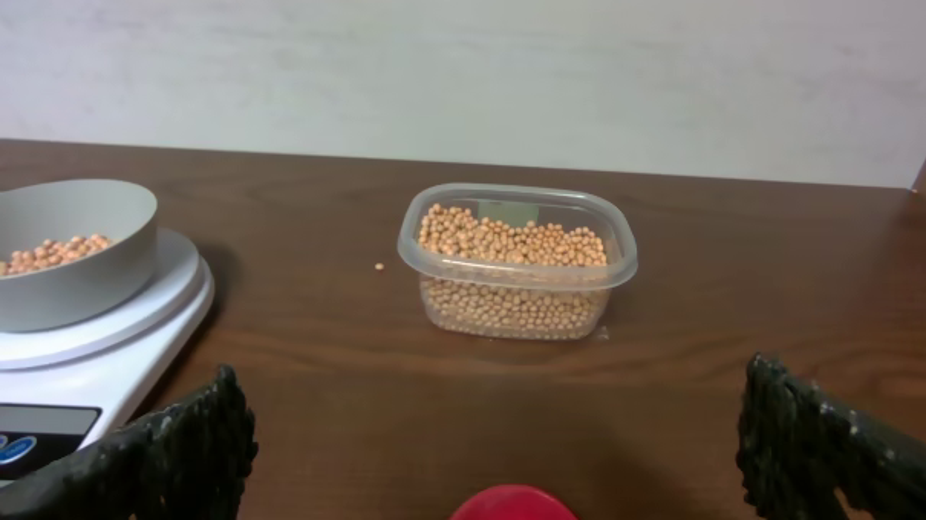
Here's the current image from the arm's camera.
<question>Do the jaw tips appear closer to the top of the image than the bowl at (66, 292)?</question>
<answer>No.</answer>
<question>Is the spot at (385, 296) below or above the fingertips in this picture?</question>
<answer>In the picture, the spot at (385, 296) is above the fingertips.</answer>
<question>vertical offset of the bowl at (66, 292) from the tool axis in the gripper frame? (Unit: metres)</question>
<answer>The gripper's vertical error to the bowl at (66, 292), expressed in its own frame, is 0.063 metres down.</answer>
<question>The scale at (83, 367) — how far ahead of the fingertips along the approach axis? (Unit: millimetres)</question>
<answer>Looks like 151 millimetres.</answer>
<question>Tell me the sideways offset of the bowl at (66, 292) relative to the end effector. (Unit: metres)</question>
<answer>It's 0.226 metres to the left.</answer>
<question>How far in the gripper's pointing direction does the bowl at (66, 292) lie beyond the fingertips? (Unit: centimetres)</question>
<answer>About 15.5 centimetres along the axis.</answer>
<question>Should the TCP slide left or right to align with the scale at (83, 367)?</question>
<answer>My answer: left.</answer>
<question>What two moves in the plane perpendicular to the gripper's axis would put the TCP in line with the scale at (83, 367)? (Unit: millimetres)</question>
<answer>Shift 230 millimetres to the left and 110 millimetres down.</answer>
